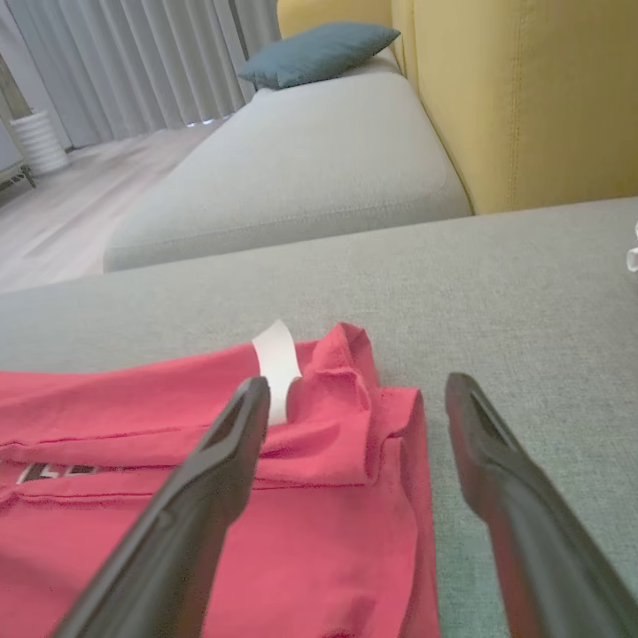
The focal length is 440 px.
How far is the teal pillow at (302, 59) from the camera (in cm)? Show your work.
Real span ≈ 53.3 cm
Edges: (249, 80), (389, 27)
Apparent span = √((389 - 249)² + (80 - 27)²) = 150 px
Distance from the camera = focal length · real span / apparent span = 440 · 53.3 / 150 = 156.3 cm
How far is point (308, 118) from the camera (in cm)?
95.2
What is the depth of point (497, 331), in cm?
26.1
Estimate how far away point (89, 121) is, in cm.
350.0
